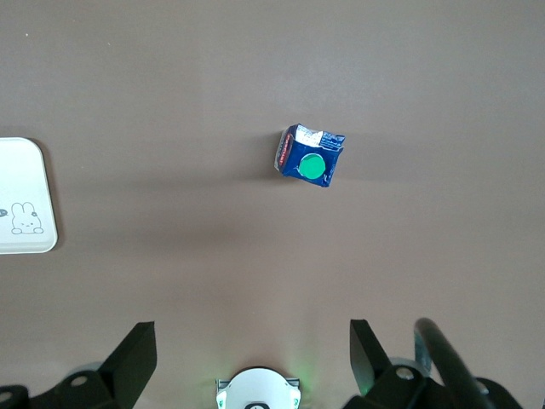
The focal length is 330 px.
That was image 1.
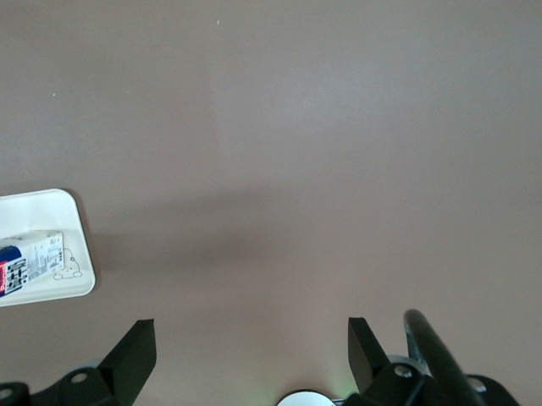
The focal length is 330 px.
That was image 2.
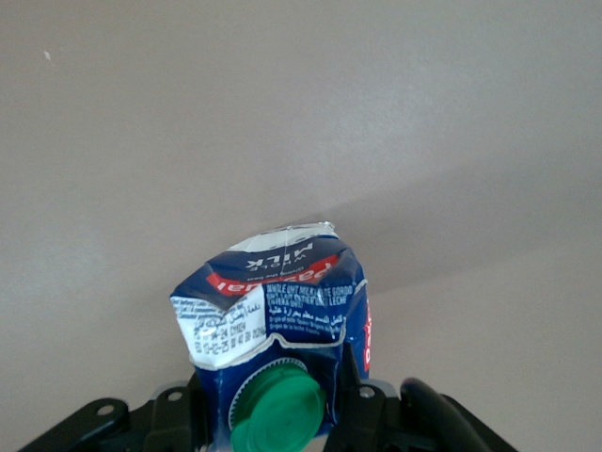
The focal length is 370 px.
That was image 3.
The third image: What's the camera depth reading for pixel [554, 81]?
29.7 cm.
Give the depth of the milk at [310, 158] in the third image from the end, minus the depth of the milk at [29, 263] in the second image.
-13.5 cm.
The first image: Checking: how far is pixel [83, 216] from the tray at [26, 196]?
10.6 cm.
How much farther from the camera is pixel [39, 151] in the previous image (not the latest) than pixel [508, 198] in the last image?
30.3 cm.
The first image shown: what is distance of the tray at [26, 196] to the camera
61.3 cm.
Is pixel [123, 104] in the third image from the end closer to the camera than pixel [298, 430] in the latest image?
No.
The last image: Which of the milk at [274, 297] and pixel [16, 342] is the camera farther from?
Pixel [16, 342].
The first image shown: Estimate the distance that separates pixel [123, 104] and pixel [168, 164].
13.0 cm.
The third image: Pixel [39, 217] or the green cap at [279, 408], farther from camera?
Pixel [39, 217].
